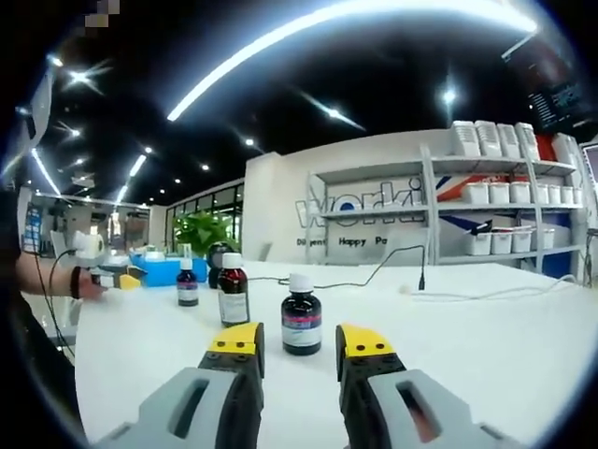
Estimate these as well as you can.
camera to the spot at pixel (331, 192) distance pls
Answer in m. -> About 2.96m
How far away does the spot at pixel (388, 178) sit from the point where this was shot? Answer in m. -> About 2.59m
I'd like the distance from the camera to the spot at pixel (279, 219). Answer in m. -> About 3.35m
what is distance of the spot at pixel (174, 134) to the camera
Answer in m. -> About 2.75m
How far off is the spot at pixel (287, 210) from the spot at pixel (279, 219)? Answer in m. -> About 0.21m
Depth of the spot at pixel (384, 270) from the viewer? Answer in m. -> About 0.89m
Depth ordering question: the spot at pixel (330, 218) in front of the spot at pixel (287, 210) relative to the camera? True or false? -> True
How far is the spot at pixel (174, 134) located from the spot at pixel (331, 192)? Answer in m. -> About 3.12m
